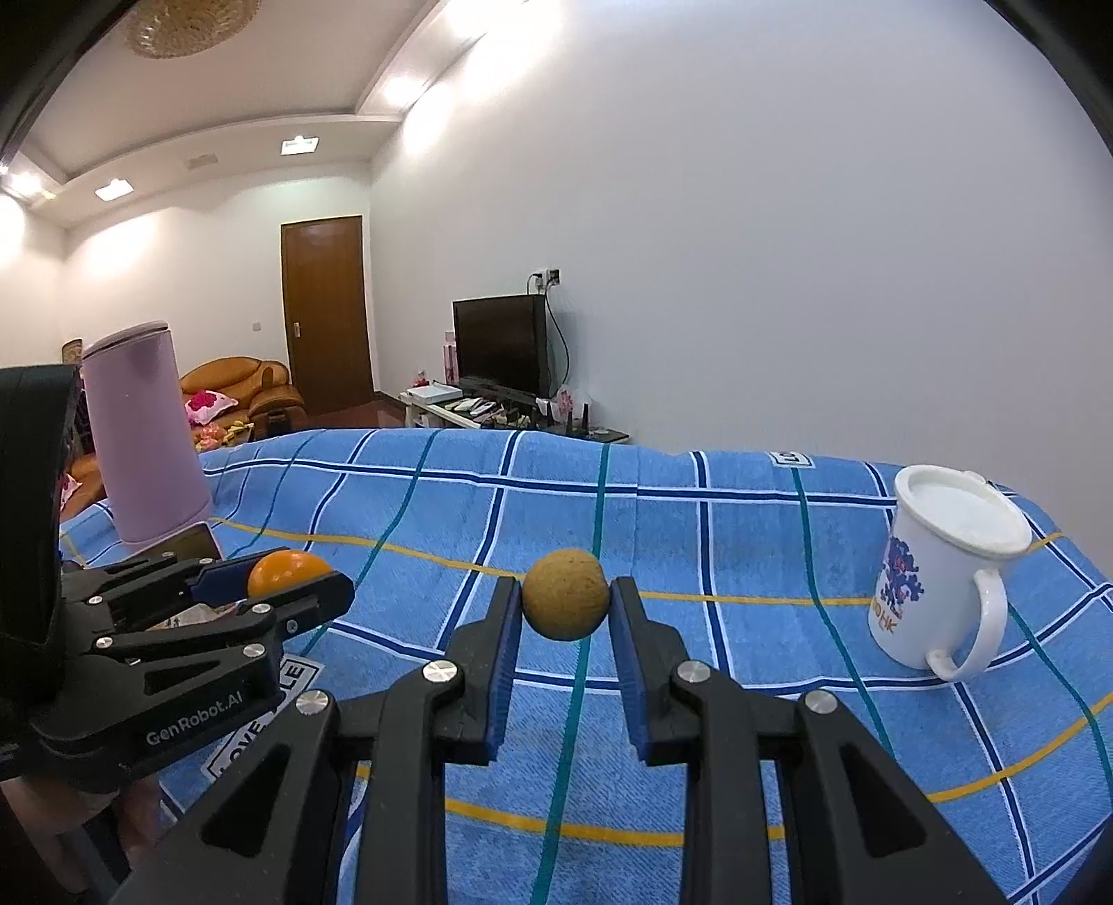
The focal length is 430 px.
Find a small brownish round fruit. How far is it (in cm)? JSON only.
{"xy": [565, 595], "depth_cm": 11.1}
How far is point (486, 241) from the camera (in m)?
2.038
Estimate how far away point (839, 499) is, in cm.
27.4
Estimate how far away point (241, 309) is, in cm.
301.8
